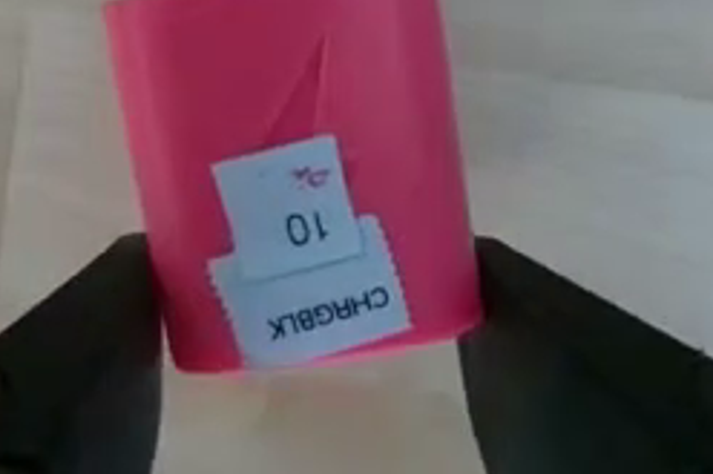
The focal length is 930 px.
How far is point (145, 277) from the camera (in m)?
0.093
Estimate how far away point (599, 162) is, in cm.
11.7
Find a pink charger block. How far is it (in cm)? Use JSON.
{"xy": [283, 70], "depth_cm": 8.2}
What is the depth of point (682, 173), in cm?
11.7
